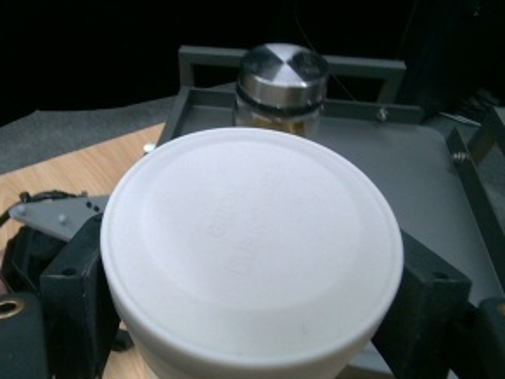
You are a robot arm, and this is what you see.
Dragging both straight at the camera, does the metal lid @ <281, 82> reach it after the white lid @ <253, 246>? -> yes
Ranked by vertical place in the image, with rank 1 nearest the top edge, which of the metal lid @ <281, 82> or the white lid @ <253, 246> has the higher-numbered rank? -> the white lid
